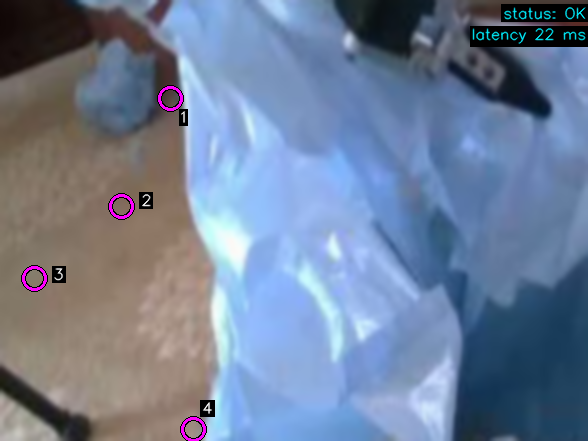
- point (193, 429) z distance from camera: 74.8cm
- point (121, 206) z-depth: 120.6cm
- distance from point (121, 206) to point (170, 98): 34.2cm
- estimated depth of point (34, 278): 111.6cm
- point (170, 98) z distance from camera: 149.6cm
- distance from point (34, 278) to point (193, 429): 48.1cm
